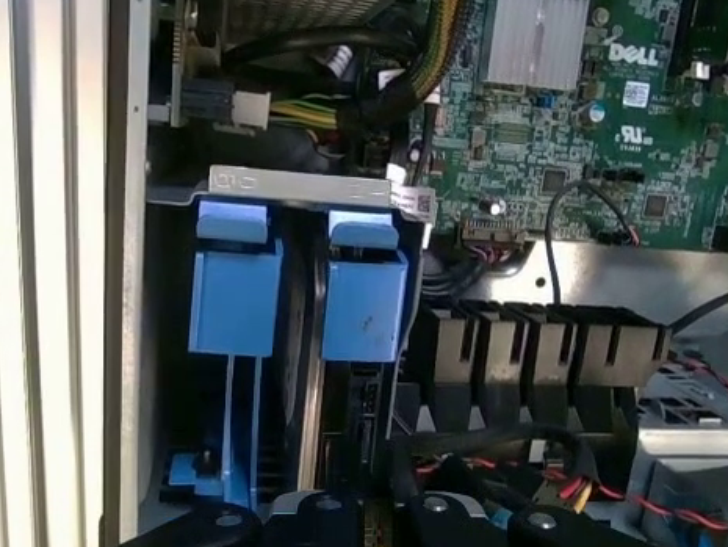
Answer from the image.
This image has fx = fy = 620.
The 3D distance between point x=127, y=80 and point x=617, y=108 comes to 10 inches.
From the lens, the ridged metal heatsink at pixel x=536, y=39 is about 11 inches away.
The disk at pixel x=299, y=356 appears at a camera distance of 7 inches.
